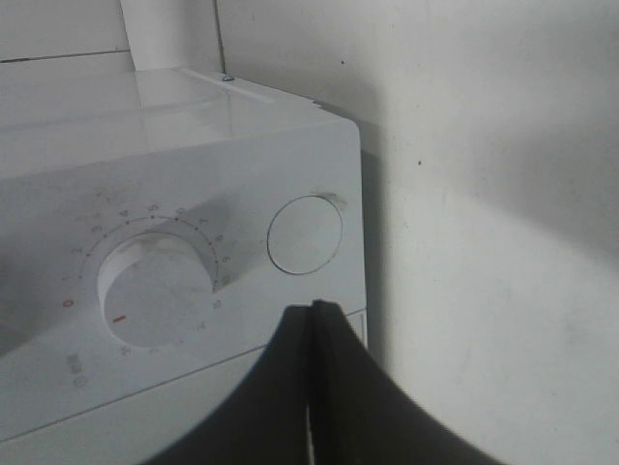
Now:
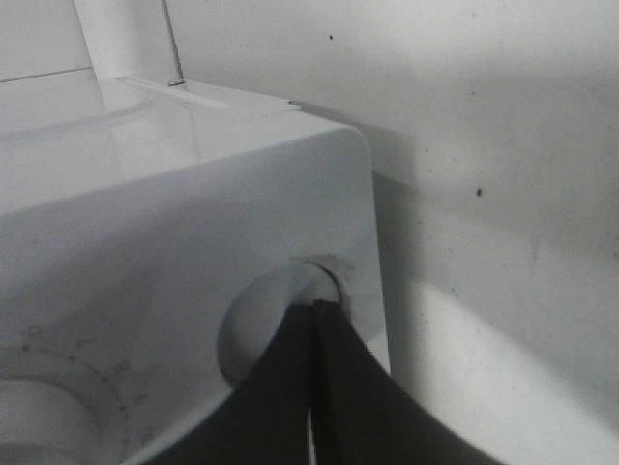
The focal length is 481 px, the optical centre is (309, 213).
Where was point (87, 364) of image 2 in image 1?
[203, 233]
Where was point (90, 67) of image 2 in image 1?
[127, 50]
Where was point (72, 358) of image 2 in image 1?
[196, 229]
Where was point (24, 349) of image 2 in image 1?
[176, 220]
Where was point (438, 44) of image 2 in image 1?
[403, 77]
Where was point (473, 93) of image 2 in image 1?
[418, 106]
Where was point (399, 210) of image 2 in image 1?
[378, 175]
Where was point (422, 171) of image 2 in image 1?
[391, 150]
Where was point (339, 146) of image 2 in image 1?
[343, 131]
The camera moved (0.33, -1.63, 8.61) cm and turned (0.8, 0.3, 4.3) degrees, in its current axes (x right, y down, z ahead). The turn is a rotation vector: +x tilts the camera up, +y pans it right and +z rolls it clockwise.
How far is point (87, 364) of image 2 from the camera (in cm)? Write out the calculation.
Match in image 1: (203, 233)
Lens distortion: small
Without the rotation = (203, 233) rotated by (-0.8, -0.3, -4.3) degrees = (202, 248)
Disparity in y = 248 − 364 = -116 px
Pixels from centre = 248 − 213 = 35 px
Depth = (focal length × move down − pixels from centre × move ahead) ÷ disparity = (481 × (-1.63) − 35 × 8.61) ÷ (-116) = (-784.03 − 301.35) ÷ (-116) = -1085.38 ÷ (-116) = 9.4 cm
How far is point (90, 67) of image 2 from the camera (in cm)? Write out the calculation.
Match in image 1: (127, 50)
Lens distortion: small
Without the rotation = (127, 50) rotated by (-0.8, -0.3, -4.3) degrees = (113, 71)
Disparity in x = 113 − 90 = 23 px
Pixels from centre = 113 − 309 = -196 px
Depth = (focal length × move right − pixels from centre × move ahead) ÷ disparity = (481 × 0.33 − (-196) × 8.61) ÷ 23 = (158.73 − (-1687.56)) ÷ 23 = 1846.29 ÷ 23 = 80.3 cm
